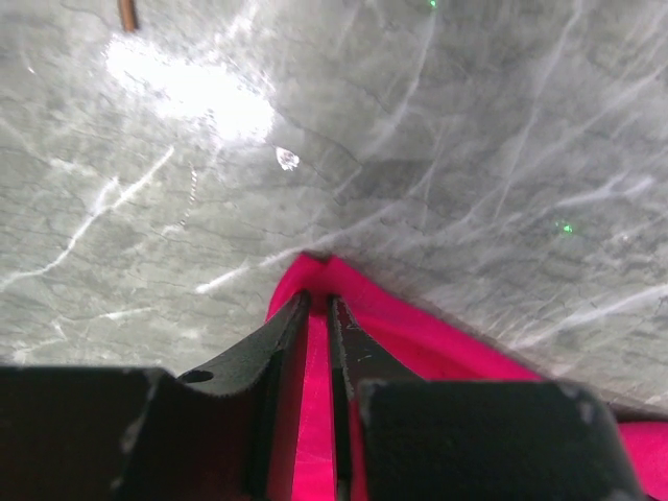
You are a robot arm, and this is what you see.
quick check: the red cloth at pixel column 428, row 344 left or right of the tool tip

right

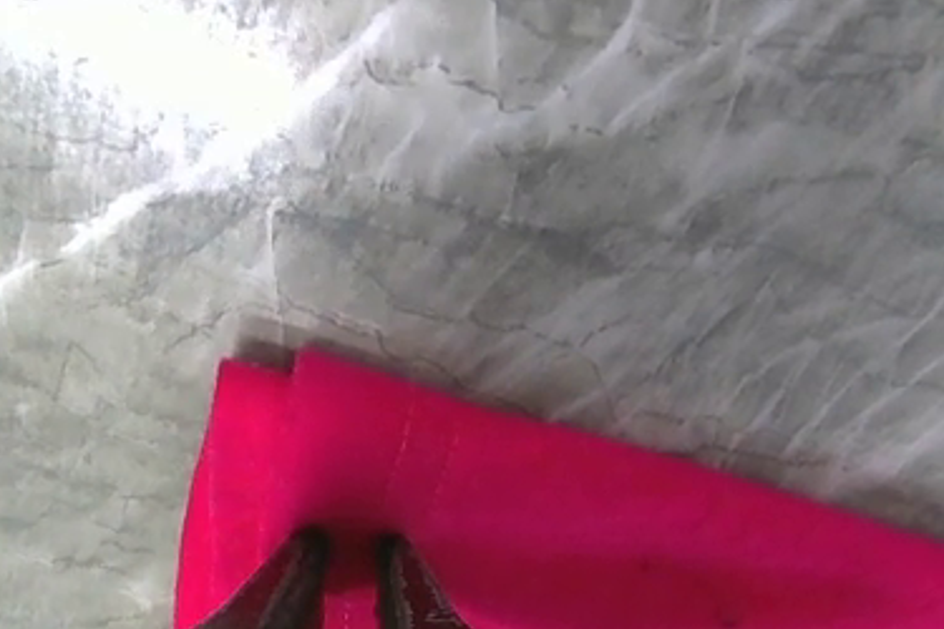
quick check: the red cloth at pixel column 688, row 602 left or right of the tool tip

right

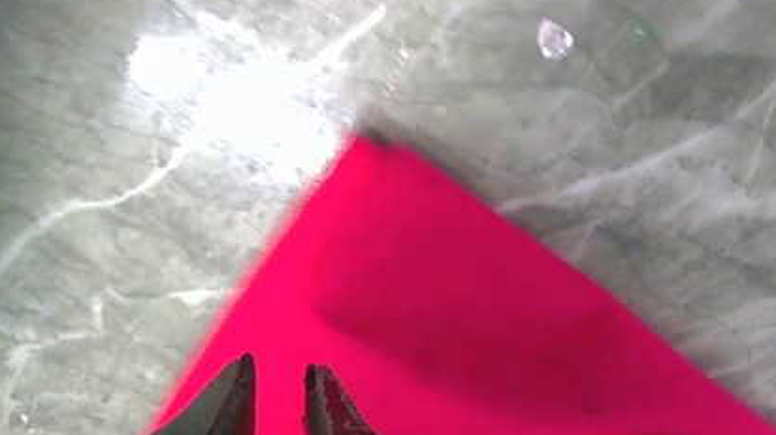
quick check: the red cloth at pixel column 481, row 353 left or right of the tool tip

right

